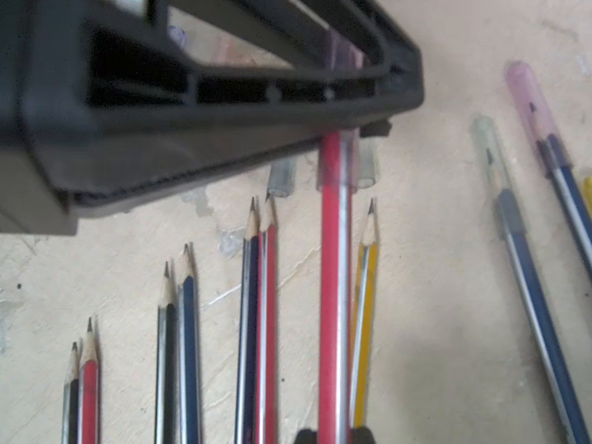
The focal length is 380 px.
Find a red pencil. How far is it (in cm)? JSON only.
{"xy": [91, 367], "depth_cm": 16.6}
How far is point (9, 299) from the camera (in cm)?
19.2
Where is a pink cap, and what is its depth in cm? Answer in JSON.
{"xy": [535, 115], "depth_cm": 15.0}
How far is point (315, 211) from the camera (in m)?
0.166
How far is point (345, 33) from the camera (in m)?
0.096
